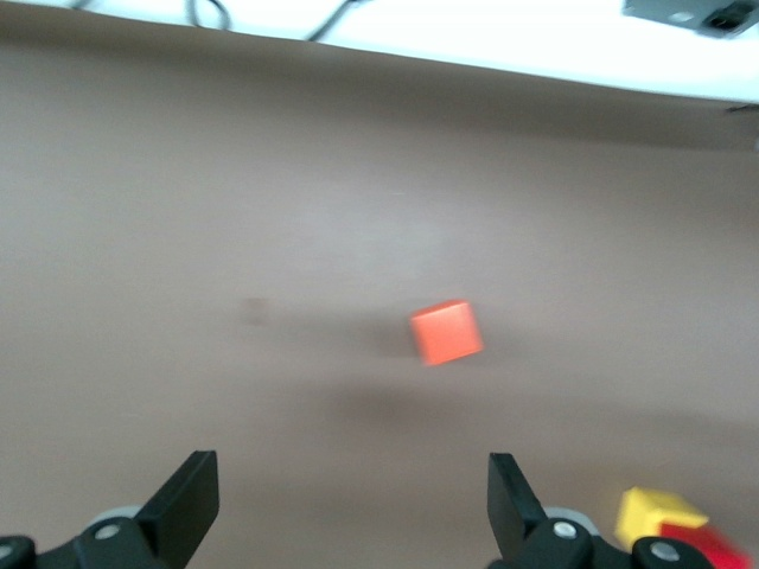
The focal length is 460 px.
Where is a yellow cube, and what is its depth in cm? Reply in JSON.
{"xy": [646, 509], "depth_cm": 43.7}
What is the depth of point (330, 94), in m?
0.460
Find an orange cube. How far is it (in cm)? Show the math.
Pixel: (446, 332)
Opposite edges: (417, 341), (476, 322)
Size in pixels = √((476 - 417)² + (341 - 322)²) = 62 px
True size ≈ 5.7 cm
Depth = focal length × true size / size in pixels = 460 × 5.7 / 62 = 42.3 cm
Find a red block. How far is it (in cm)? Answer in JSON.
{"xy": [705, 538], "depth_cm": 42.1}
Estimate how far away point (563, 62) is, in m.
0.453
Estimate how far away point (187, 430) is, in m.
0.480
